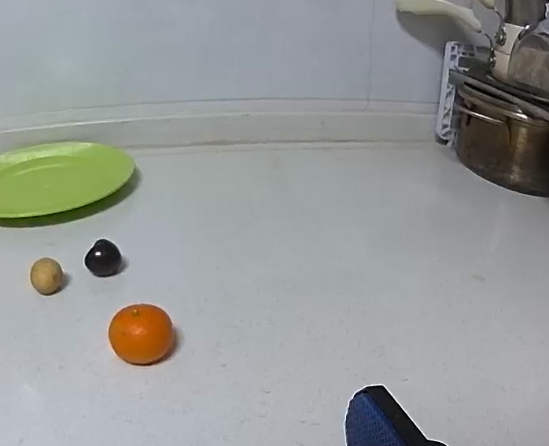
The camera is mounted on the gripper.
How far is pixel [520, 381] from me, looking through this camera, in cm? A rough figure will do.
Approximately 31 centimeters.

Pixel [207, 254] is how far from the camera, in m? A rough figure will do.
Depth: 0.42 meters.

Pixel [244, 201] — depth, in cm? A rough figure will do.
Roughly 52 centimeters from the viewpoint.

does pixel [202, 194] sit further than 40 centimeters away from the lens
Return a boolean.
True

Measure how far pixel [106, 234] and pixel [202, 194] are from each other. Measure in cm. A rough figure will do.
Approximately 13 centimeters.

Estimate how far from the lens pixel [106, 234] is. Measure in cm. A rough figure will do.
Maybe 44 centimeters.

